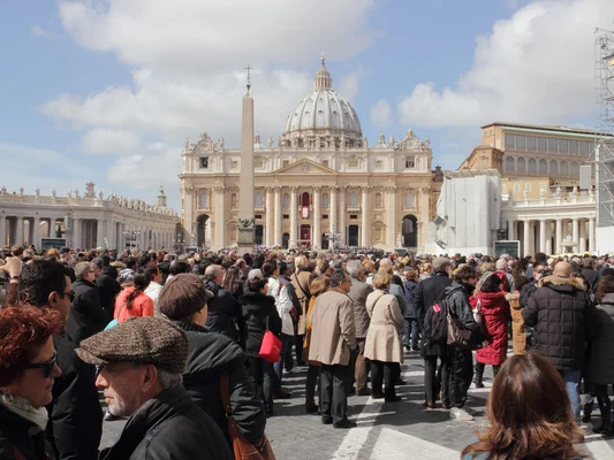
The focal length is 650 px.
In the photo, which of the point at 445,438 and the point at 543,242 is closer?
the point at 445,438

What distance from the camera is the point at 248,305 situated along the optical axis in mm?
7183

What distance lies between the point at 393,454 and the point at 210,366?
10.6ft

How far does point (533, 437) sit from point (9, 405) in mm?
1808

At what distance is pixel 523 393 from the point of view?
2.22 meters

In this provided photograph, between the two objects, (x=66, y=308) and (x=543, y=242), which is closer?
(x=66, y=308)

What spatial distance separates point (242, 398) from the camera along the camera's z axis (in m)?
3.47

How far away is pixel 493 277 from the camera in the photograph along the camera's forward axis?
7893 mm

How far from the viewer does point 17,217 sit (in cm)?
6046

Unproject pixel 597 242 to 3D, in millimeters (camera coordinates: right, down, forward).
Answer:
(14588, 609, 32427)

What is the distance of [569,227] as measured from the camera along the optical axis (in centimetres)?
5719

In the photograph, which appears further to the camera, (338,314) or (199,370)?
(338,314)

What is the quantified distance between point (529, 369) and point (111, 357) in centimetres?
148

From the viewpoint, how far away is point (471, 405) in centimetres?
802

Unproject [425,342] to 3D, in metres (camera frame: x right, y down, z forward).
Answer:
(1.40, 1.33, 7.68)

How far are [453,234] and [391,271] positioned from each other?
3592cm

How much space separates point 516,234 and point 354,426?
178 feet

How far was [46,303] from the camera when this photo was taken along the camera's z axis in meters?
4.05

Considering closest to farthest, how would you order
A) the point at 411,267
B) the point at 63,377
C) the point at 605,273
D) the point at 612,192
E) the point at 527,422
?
the point at 527,422 < the point at 63,377 < the point at 605,273 < the point at 411,267 < the point at 612,192

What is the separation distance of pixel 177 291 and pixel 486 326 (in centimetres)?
511

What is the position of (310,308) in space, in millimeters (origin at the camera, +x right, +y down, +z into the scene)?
(49, 1091, 9001)

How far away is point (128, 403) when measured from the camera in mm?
2397

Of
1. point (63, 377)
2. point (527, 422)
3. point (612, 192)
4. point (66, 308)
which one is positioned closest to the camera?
point (527, 422)
